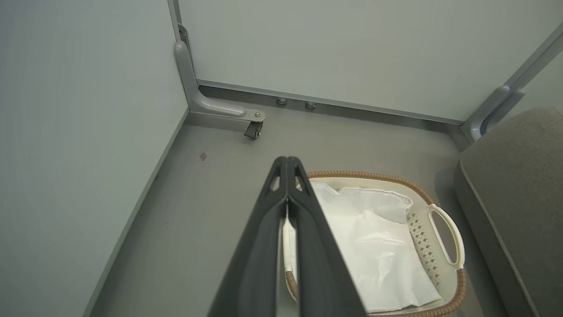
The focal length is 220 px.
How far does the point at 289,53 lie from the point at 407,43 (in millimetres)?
308

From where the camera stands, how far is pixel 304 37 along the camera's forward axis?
556 mm

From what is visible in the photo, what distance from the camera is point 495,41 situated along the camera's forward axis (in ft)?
1.75

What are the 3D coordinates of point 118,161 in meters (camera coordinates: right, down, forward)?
(-0.256, 0.019, 0.327)

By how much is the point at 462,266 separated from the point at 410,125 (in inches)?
22.47

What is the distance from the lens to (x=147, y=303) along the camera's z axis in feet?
1.20

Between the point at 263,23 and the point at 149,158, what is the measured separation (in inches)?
16.28

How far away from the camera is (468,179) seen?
0.51 meters

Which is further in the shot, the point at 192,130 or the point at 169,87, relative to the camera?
the point at 192,130

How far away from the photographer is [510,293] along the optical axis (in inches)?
15.12

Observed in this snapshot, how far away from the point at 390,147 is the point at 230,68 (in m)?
0.56

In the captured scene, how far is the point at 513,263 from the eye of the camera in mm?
382

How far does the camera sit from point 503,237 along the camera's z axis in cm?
40.9

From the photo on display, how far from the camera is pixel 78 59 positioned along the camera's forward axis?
23.1 centimetres

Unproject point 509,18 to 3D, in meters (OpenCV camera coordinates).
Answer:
(0.556, -0.319, 0.490)

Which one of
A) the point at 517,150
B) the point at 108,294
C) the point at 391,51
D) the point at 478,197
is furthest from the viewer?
the point at 391,51

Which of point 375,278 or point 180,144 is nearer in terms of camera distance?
point 375,278

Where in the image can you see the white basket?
(444, 229)
